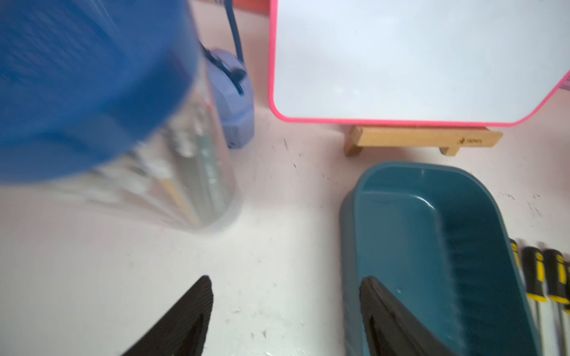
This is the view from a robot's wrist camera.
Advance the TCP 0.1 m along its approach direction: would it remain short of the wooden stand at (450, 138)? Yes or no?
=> yes
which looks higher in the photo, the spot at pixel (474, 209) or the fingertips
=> the spot at pixel (474, 209)
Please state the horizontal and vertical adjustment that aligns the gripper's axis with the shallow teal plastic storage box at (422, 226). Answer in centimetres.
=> right by 17.7 cm; down by 8.4 cm
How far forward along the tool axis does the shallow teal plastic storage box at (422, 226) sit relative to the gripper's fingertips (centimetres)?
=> approximately 13.9 cm
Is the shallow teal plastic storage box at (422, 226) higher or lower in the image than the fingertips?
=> higher
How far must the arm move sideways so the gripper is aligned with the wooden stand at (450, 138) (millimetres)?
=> right by 196 mm
